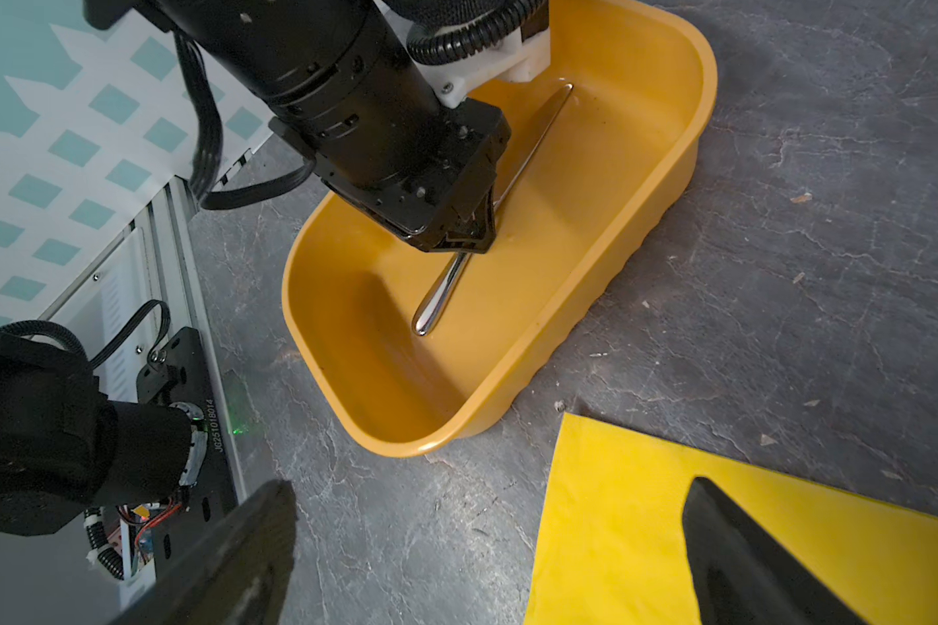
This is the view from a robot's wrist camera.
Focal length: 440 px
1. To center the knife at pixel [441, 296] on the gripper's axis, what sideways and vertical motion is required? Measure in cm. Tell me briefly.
Shift 2.7 centimeters left and 6.4 centimeters down.
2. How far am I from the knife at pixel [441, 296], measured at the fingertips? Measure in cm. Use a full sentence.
Right now, the knife at pixel [441, 296] is 20.0 centimeters from the gripper tips.
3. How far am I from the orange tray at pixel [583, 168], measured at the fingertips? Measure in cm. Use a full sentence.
Right now, the orange tray at pixel [583, 168] is 22.1 centimeters from the gripper tips.
